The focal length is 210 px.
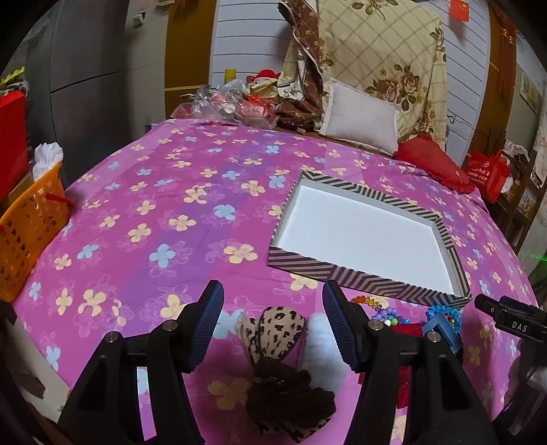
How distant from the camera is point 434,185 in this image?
609 mm

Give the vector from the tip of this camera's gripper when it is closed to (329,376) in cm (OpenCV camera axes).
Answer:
(4.7, 8.9, 1.2)

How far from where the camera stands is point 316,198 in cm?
39.8

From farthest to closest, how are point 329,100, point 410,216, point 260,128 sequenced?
point 329,100 > point 260,128 > point 410,216

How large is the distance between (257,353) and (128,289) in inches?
6.97

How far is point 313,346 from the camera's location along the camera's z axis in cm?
16.5

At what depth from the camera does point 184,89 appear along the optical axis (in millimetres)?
1017

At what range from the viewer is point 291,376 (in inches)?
5.50

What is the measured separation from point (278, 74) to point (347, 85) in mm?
368

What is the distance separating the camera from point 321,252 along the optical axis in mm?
295

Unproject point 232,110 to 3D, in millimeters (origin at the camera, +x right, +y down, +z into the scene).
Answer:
(-188, -550, 843)

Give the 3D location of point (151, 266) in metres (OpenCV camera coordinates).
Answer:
(-0.162, 0.048, 0.242)

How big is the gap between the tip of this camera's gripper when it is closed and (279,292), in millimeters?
119

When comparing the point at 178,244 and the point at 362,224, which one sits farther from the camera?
the point at 362,224

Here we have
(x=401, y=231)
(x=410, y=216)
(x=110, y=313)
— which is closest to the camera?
(x=110, y=313)

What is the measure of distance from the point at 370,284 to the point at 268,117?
0.841 meters

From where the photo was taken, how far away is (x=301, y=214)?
35.5 centimetres

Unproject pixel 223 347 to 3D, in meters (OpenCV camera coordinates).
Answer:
(-0.050, 0.118, 0.183)

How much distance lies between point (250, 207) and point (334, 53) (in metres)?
0.994

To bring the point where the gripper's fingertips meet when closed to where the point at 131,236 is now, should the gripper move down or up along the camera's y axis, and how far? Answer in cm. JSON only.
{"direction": "up", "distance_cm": 2.4}

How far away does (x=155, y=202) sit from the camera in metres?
0.340

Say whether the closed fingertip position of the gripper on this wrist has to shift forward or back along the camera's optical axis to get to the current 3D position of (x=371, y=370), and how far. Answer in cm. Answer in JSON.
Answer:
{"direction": "back", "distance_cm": 8.0}

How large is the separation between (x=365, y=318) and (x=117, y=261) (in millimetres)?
306

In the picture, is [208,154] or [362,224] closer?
[362,224]

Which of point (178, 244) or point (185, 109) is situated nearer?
point (178, 244)

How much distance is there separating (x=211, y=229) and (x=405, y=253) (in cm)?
32.5

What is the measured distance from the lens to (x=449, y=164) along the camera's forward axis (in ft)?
2.136
